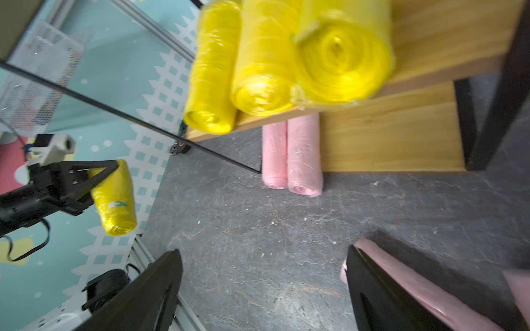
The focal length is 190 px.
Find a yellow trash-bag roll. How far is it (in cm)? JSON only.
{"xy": [113, 193], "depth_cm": 33.8}
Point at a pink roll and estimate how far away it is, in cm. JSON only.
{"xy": [304, 170], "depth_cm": 26.1}
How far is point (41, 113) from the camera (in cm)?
45.0
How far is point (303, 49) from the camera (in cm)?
10.6
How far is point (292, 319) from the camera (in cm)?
26.8
